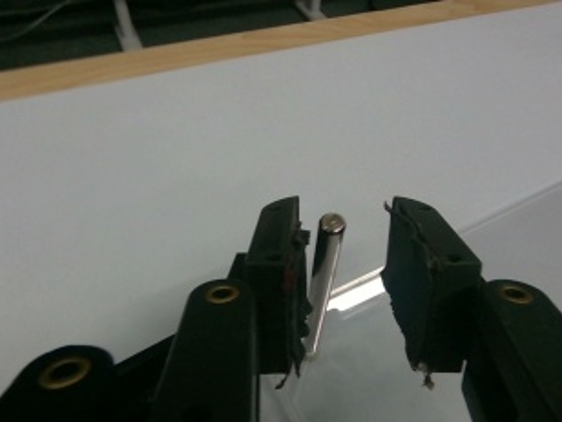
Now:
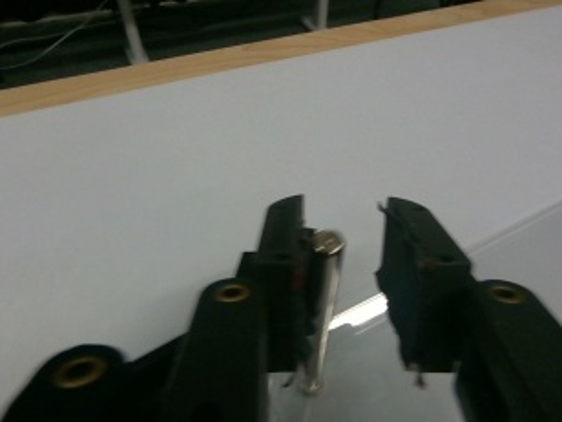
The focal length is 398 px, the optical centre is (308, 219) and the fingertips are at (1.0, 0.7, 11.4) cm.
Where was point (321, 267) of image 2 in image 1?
[325, 245]
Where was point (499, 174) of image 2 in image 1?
[486, 165]
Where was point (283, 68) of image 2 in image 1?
[282, 59]
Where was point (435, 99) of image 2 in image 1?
[428, 93]
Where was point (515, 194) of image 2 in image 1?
[500, 185]
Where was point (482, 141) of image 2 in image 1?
[472, 134]
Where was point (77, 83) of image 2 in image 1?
[76, 67]
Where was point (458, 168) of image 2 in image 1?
[449, 160]
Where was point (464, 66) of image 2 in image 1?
[456, 62]
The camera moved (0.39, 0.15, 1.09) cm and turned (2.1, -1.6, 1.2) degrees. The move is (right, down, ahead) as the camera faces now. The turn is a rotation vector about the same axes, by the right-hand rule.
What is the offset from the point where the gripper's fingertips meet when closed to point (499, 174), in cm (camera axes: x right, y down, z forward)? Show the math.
In image 1: (486, 165)
Lens distortion: small
With the camera's turn undone = (486, 165) rotated by (-2.1, 1.6, -1.2) degrees = (498, 175)
Disparity in x = 498 - 499 = -1 px, too small to triangulate
Depth ≈ 19.7 cm
Right of the camera = (x - centre x) * depth / focal length = (499 - 308) * 19.7 / 398 = 9.5 cm
Down from the camera = (y - centre y) * depth / focal length = (174 - 219) * 19.7 / 398 = -2.2 cm
From the fingertips = (right, down, depth) - fingertips = (9.5, -2.2, 19.7) - (1.0, 0.7, 11.4) = (8.5, -2.9, 8.3) cm
Between the fingers? no
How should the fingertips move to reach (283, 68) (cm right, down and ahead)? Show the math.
In image 1: (282, 59)
Lens distortion: small
With the camera's turn undone = (282, 59) rotated by (-2.1, 1.6, -1.2) degrees = (290, 76)
Disparity in y = 76 - 68 = 8 px, too small to triangulate
Depth ≈ 25.6 cm
Right of the camera = (x - centre x) * depth / focal length = (283 - 308) * 25.6 / 398 = -1.6 cm
Down from the camera = (y - centre y) * depth / focal length = (68 - 219) * 25.6 / 398 = -9.7 cm
From the fingertips = (right, down, depth) - fingertips = (-1.6, -9.7, 25.6) - (1.0, 0.7, 11.4) = (-2.6, -10.4, 14.2) cm
Between the fingers? no
